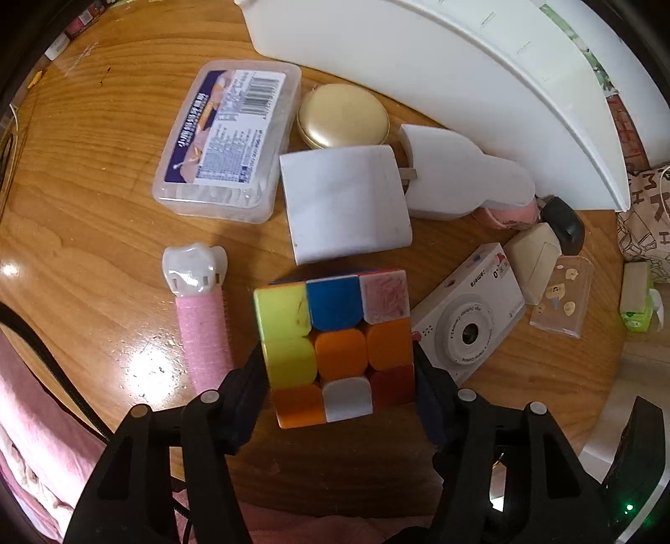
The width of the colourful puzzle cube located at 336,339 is 0.053 m.
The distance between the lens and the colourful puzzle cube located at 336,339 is 0.087 m.
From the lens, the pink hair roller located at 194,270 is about 0.102 m away.
